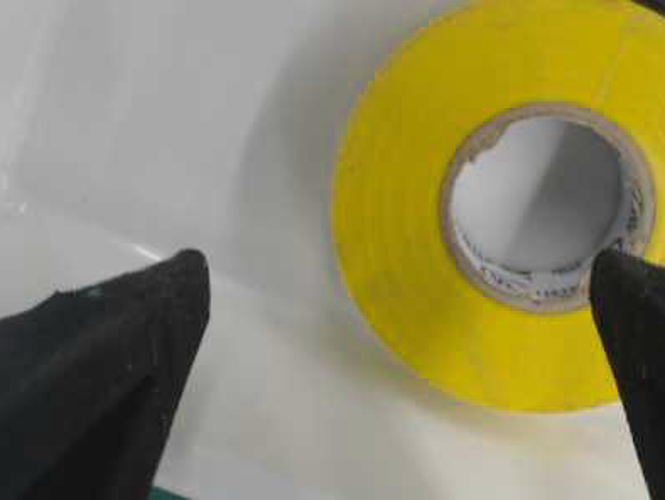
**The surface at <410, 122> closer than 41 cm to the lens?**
yes

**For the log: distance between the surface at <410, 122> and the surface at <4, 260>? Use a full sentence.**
The estimated distance from the surface at <4, 260> to the surface at <410, 122> is 7.6 cm.

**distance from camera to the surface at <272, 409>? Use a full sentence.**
From where the picture was taken, the surface at <272, 409> is about 18.5 cm away.

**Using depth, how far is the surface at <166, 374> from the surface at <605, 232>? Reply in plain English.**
Straight-line distance, the surface at <166, 374> to the surface at <605, 232>: 9.4 cm.

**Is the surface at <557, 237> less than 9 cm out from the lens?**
no

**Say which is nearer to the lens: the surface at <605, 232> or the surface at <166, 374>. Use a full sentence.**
Of the surface at <605, 232> and the surface at <166, 374>, the one in front from the camera's view is the surface at <166, 374>.

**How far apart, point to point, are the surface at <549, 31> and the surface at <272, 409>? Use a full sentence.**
distance from the surface at <549, 31> to the surface at <272, 409> is roughly 7.9 cm

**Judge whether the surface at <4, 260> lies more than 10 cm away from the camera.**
yes

